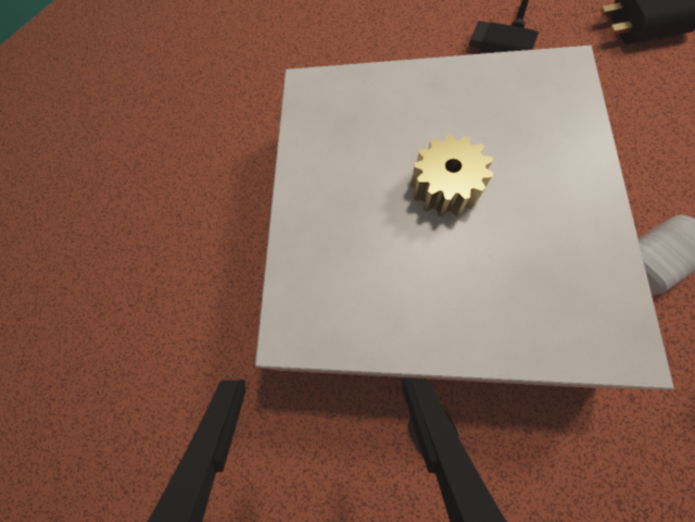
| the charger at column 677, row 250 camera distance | 239mm |
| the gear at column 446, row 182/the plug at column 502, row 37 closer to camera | The gear |
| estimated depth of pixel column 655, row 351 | 191mm |
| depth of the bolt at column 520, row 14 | 338mm |
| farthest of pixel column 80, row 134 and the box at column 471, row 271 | Pixel column 80, row 134 |
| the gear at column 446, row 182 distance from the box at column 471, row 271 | 51mm |
